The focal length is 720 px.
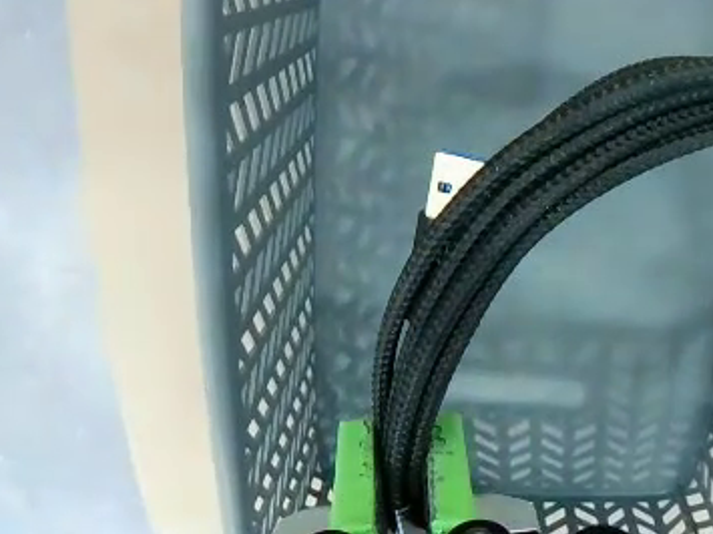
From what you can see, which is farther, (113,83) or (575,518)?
(575,518)

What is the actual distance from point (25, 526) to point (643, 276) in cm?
176.6

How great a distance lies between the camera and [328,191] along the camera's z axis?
0.307 metres

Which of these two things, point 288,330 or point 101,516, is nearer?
point 288,330

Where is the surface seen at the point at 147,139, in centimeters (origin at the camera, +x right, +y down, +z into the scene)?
(-9.2, -5.6, 30.7)

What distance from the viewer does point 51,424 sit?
146.8cm

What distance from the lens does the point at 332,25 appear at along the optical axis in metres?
0.276

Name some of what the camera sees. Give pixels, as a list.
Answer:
- held cable [671,125]

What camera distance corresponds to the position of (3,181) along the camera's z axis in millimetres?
1235

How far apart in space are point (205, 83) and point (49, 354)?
137.8cm

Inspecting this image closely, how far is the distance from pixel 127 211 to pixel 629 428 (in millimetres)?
266

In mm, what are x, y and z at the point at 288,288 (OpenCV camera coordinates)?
(-26, 8, 271)

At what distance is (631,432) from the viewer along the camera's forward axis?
1.125 feet

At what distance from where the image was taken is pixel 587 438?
1.137 ft

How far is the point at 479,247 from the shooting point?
4.76 inches

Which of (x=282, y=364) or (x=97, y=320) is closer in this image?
(x=282, y=364)

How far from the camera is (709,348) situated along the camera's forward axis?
31.6cm

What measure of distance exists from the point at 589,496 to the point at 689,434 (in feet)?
0.210
